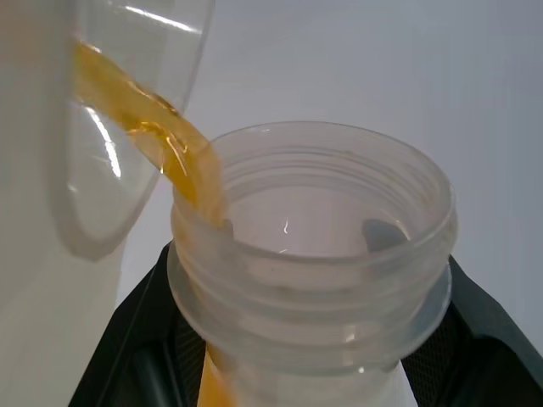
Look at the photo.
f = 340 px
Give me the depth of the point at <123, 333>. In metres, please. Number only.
0.063
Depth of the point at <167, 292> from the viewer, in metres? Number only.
0.068
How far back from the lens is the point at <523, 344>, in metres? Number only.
0.062
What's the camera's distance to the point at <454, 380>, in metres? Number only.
0.065
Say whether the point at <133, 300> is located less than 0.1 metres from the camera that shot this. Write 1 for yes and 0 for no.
1
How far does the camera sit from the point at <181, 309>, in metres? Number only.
0.068
